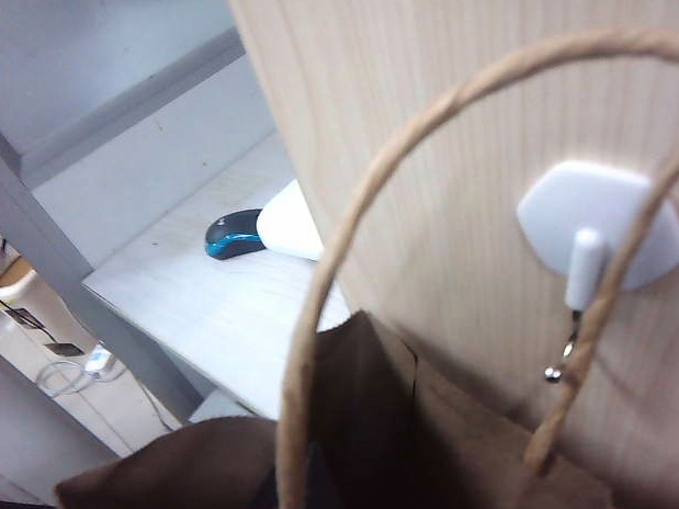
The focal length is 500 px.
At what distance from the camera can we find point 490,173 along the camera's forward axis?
0.105 metres

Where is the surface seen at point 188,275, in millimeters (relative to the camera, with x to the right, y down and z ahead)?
(-178, 25, 592)

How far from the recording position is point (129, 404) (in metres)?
1.502

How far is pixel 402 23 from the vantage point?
94 mm

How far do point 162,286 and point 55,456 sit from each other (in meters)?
0.347

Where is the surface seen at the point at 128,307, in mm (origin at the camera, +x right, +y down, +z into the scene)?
(-243, 61, 582)

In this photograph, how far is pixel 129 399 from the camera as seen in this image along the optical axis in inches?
59.57

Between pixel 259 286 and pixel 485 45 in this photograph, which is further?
pixel 259 286

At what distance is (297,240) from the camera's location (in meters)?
0.490

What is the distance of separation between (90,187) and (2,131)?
0.355 ft

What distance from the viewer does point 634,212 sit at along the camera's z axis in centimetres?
8.6

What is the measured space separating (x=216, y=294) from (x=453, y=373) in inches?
16.45

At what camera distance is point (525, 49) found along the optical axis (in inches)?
3.25

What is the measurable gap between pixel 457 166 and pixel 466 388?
0.094 m

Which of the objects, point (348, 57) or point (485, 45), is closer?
point (485, 45)

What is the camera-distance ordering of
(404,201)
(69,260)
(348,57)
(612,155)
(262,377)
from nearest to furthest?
(612,155), (348,57), (404,201), (262,377), (69,260)

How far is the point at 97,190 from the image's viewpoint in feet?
2.080

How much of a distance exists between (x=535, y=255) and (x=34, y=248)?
0.635 meters

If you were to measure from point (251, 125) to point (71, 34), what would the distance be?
264 mm

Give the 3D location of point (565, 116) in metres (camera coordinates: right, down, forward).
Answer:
(0.039, -0.024, 0.086)

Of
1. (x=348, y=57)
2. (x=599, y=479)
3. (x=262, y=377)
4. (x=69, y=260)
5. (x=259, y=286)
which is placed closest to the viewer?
(x=348, y=57)

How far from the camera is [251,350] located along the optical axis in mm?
477

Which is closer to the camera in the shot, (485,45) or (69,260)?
(485,45)
